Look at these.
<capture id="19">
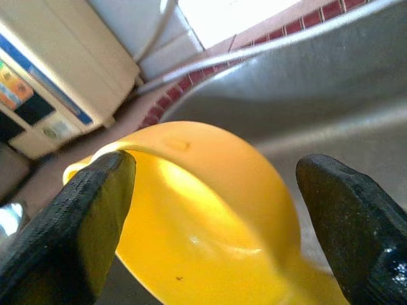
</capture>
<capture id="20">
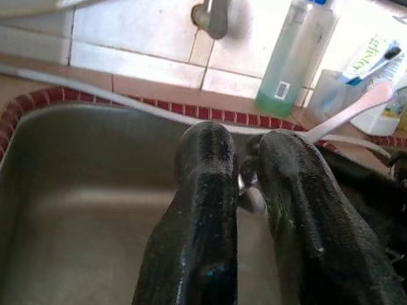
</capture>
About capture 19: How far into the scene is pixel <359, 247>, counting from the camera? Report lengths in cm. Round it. That's 6 centimetres.
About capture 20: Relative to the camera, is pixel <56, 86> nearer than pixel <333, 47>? yes
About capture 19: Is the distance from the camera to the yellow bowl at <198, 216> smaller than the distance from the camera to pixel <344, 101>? yes
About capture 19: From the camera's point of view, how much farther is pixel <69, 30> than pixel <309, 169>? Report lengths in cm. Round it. Around 23 centimetres, I think.
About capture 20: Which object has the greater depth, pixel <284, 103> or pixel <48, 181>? Pixel <284, 103>, it's more distant.
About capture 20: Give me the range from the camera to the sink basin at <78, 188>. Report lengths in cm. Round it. Looks like 47 centimetres.
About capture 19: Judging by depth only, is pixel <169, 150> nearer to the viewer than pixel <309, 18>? yes
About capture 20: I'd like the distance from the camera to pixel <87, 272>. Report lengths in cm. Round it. That's 41 centimetres.
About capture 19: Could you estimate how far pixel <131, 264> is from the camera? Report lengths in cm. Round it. 14 centimetres, roughly.
